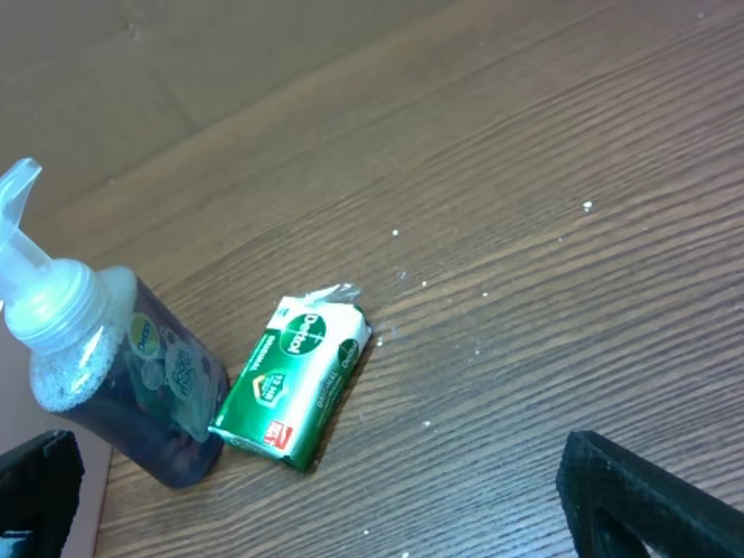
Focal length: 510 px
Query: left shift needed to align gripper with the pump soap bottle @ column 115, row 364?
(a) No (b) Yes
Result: b
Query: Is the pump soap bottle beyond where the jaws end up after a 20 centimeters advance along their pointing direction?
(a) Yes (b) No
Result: b
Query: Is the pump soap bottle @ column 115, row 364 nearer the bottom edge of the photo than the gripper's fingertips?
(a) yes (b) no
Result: b
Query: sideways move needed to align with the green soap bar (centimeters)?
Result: 1.1 centimeters left
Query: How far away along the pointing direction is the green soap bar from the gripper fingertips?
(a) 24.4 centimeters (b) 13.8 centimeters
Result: b
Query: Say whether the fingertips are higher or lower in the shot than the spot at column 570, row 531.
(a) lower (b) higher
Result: b
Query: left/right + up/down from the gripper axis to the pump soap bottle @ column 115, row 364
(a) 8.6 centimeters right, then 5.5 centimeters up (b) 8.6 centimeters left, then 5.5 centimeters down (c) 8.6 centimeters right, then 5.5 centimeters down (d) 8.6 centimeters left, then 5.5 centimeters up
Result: b
